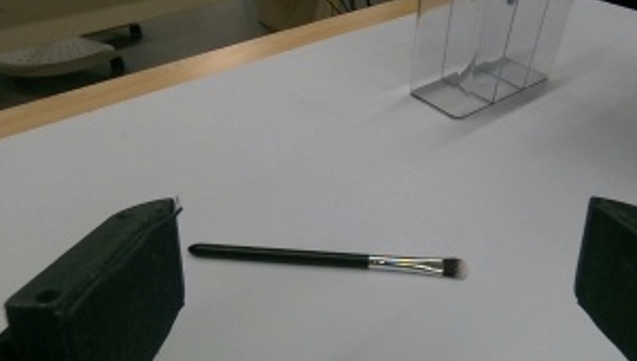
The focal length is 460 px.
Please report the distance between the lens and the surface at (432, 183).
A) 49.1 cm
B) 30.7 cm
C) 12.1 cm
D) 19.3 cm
B
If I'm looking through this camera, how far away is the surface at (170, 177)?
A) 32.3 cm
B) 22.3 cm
A
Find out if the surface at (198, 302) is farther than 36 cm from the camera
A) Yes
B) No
B
